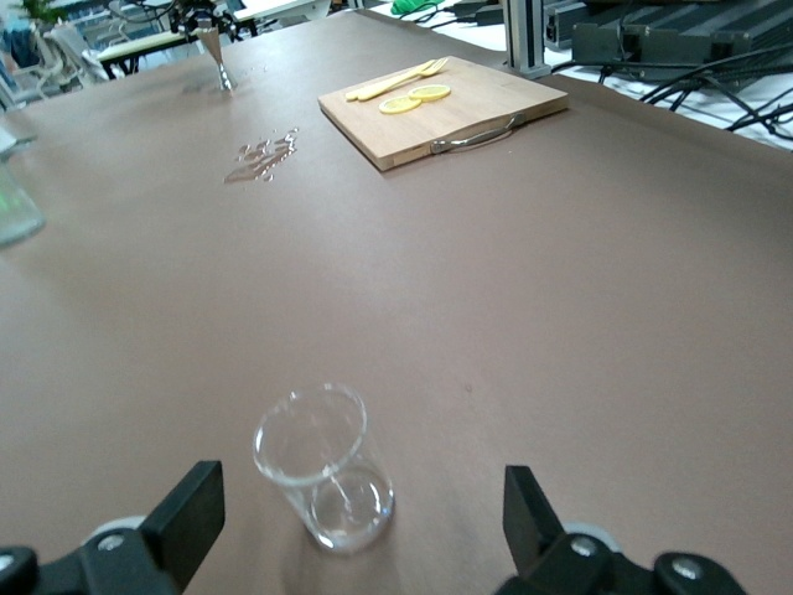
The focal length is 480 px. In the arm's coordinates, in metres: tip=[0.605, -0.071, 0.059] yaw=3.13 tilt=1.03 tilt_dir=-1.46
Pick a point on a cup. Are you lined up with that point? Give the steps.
Cup: pixel (315, 449)
Spot straight below the gripper: (406, 556)
Gap right in the image ≈ -0.048 m
Gap up in the image ≈ 0.060 m
Image right, in the arm's axes = (cos(yaw), sin(yaw)) = (cos(3.13), sin(3.13)) = (-1.000, 0.012)
Image up, in the arm's axes = (-sin(yaw), cos(yaw)) = (-0.012, -1.000)
Move = gap right · image right + gap up · image up = -0.048 · (-1.000, 0.012) + 0.060 · (-0.012, -1.000) = (0.047, -0.061) m
Target = tip + move = (0.605, -0.071) + (0.047, -0.061) = (0.652, -0.132) m
Length of the move = √(0.047² + (-0.061)²) = 0.077 m
Lined up (within 0.02 m)? 0.077 ≥ 0.02, so no
